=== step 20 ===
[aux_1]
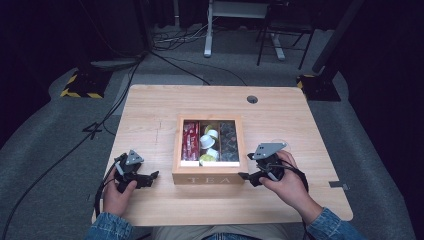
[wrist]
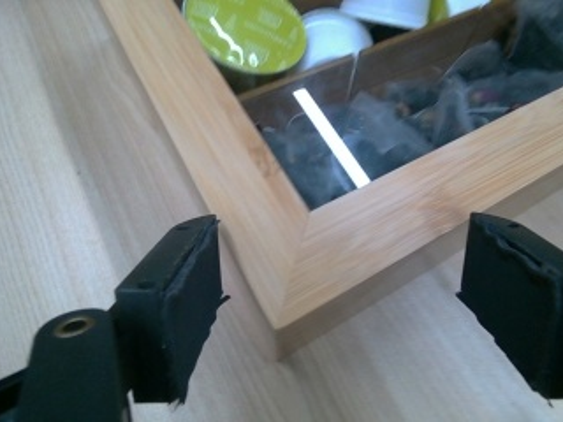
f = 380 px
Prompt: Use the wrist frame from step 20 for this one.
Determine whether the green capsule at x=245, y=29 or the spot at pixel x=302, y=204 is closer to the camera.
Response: spot at pixel x=302, y=204

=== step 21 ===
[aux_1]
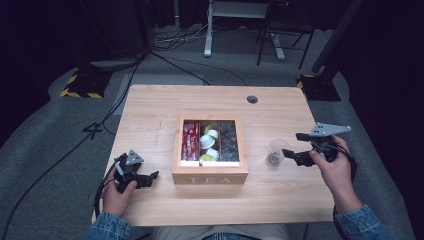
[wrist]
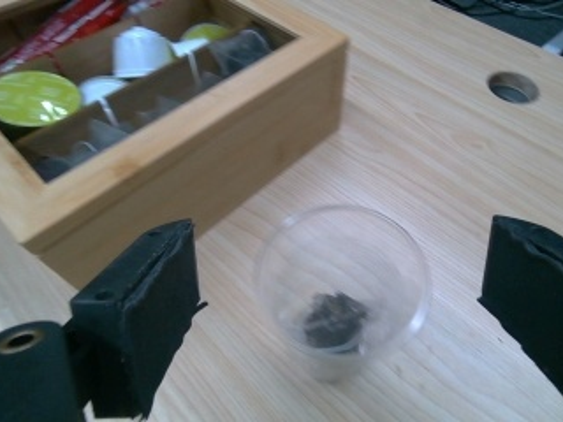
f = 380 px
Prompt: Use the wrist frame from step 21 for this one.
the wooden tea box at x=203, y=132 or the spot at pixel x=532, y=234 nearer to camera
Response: spot at pixel x=532, y=234

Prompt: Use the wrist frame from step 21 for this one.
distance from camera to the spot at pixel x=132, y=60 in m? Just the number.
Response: 0.287

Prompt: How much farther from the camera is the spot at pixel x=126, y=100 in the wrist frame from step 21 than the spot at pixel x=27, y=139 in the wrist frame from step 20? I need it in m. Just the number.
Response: 0.040

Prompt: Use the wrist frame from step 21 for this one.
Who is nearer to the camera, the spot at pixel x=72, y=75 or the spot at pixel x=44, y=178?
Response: spot at pixel x=44, y=178

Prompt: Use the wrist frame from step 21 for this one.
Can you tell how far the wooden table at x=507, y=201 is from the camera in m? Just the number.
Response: 0.284

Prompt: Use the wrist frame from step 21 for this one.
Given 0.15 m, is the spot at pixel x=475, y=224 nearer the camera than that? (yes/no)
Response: No

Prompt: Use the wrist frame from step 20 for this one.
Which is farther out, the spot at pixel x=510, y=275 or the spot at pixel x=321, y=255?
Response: spot at pixel x=321, y=255

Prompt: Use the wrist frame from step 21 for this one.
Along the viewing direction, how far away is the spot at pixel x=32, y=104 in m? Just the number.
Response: 0.257

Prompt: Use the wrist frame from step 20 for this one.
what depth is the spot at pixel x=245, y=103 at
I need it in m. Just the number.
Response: 0.141

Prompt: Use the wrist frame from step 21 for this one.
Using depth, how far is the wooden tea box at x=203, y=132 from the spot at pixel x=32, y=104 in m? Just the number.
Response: 0.126

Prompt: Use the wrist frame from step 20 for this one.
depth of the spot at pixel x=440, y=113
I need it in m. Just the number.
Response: 0.162

